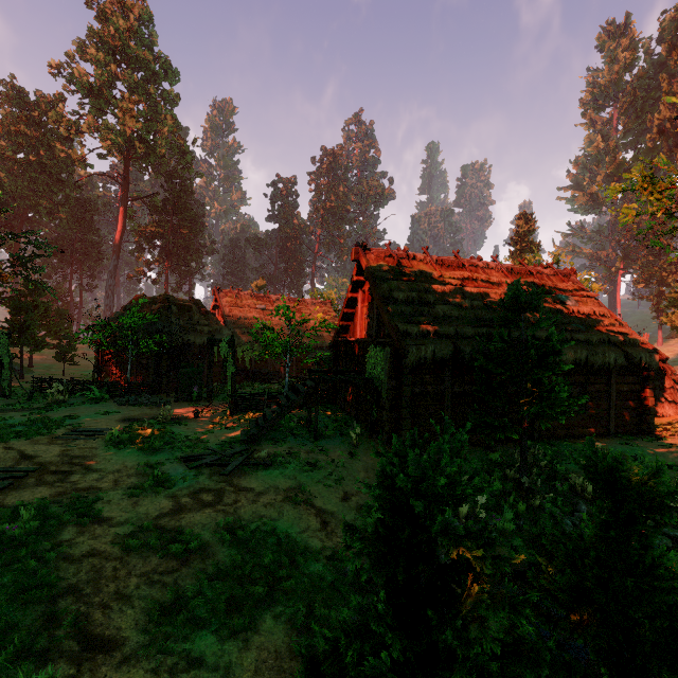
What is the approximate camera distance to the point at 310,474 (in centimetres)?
975

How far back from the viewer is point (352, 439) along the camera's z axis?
11930 millimetres

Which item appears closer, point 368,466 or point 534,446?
point 368,466

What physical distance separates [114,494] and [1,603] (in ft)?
11.0

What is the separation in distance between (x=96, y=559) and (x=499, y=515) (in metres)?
8.89

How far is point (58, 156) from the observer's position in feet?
166

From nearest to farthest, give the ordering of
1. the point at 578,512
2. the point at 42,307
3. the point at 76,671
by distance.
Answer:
the point at 76,671 → the point at 578,512 → the point at 42,307

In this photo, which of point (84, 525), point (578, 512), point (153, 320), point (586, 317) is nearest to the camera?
point (84, 525)

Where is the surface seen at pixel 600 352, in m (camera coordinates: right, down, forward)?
(10.41, 0.53, 13.51)

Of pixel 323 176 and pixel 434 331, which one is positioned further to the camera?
pixel 323 176

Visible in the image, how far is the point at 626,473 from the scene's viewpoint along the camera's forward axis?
9.35ft

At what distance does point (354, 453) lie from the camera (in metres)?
11.2

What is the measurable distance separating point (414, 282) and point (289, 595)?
1152cm

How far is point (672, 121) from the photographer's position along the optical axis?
56719mm

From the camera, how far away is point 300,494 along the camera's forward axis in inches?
343

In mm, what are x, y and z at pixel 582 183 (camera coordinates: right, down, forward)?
(50517, -32247, 70438)

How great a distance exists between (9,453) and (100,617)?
24.9 feet

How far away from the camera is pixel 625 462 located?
2.93 m

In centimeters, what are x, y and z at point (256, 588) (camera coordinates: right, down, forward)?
(-132, 400, 544)

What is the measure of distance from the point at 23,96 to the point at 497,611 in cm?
7735

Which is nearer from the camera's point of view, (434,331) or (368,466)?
(368,466)

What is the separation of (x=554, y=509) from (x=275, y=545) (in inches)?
306

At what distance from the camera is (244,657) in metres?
4.44
